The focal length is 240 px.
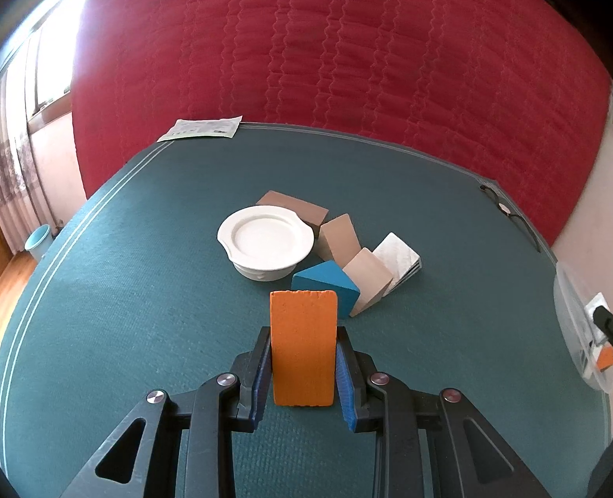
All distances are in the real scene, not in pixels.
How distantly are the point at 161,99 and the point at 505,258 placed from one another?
69.6cm

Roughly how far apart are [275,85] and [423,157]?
33.2cm

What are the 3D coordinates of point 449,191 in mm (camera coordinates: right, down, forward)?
(231, -98, 338)

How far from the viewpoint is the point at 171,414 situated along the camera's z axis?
58 mm

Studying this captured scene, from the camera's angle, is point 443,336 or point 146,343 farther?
point 443,336

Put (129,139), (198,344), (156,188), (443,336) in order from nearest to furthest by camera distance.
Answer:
(198,344) < (443,336) < (156,188) < (129,139)

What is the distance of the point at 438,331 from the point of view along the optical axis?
150mm

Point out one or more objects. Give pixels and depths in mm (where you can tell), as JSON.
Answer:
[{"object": "striped white wedge", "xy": [398, 256], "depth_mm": 167}, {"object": "white dish", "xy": [267, 240], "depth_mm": 165}, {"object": "green table", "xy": [148, 309], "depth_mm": 132}, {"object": "red quilted wall hanging", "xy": [344, 74], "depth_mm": 385}, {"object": "blue wedge", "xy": [324, 287]}, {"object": "blue bin", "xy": [38, 240]}]

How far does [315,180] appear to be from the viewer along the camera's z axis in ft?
0.92

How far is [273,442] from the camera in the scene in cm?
9.0

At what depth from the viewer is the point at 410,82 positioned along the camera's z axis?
0.38 metres

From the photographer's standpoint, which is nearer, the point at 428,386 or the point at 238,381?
the point at 238,381

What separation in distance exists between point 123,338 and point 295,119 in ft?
1.55

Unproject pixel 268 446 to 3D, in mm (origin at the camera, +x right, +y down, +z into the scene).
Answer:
(-19, 95, 88)

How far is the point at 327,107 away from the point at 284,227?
0.38 m

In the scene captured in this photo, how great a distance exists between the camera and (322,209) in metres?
0.21

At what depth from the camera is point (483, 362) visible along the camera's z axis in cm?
13.2

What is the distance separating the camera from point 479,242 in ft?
0.81
